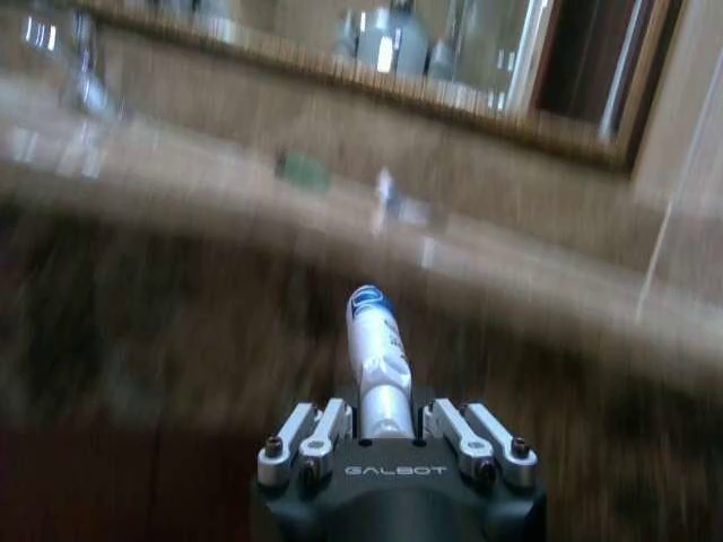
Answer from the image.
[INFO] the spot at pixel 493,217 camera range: 70.5 cm.
